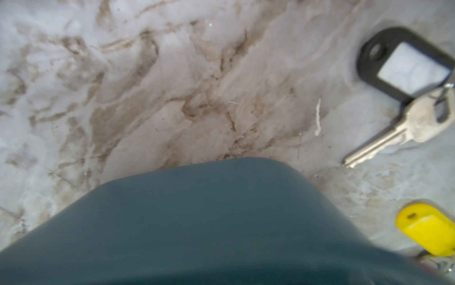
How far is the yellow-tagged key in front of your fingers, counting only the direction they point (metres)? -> 0.006 m.
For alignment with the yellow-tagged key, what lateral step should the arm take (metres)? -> Right: 0.116 m.
